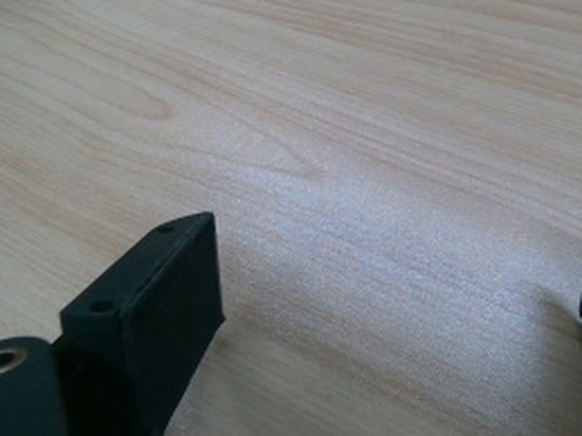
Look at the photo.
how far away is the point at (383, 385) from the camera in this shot About 3.9 inches.
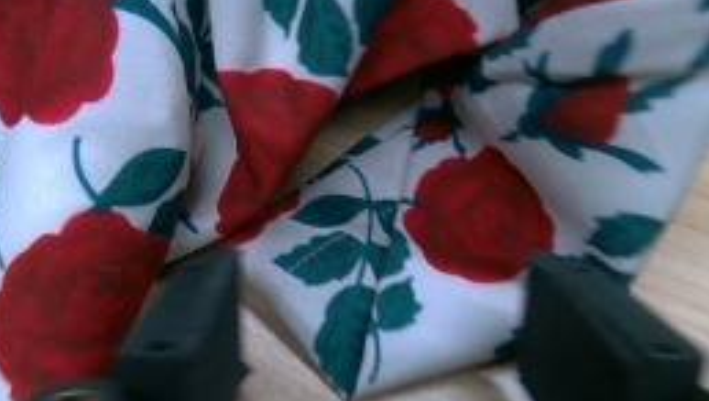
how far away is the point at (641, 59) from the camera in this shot About 4.1 inches.
